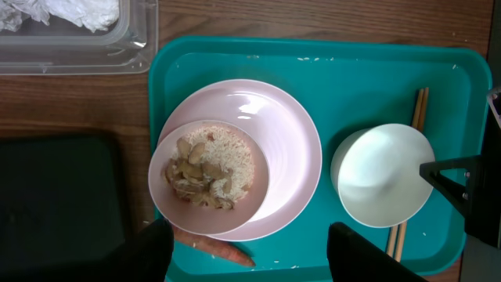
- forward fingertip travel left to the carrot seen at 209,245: 5.5 in
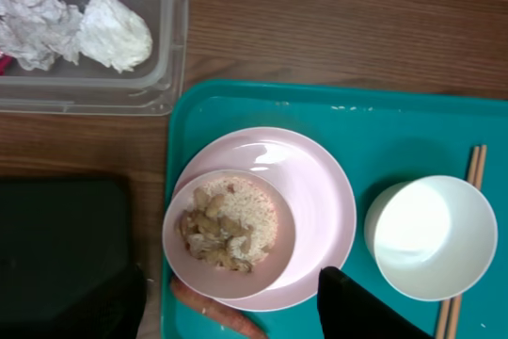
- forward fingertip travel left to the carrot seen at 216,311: 5.5 in
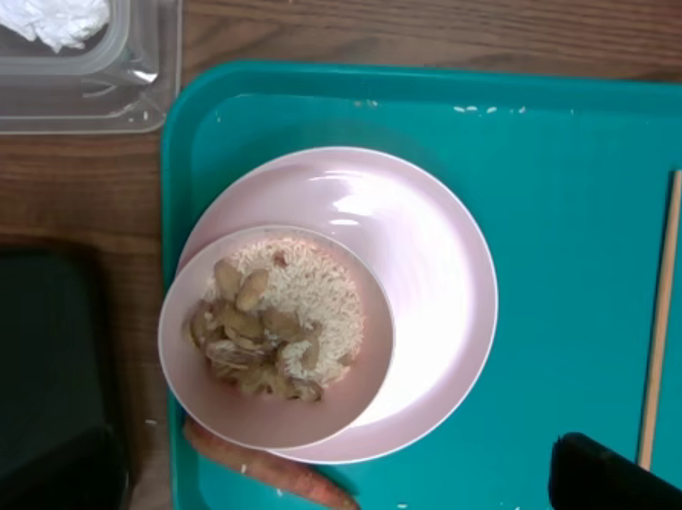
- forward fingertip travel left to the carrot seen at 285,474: 5.7 in
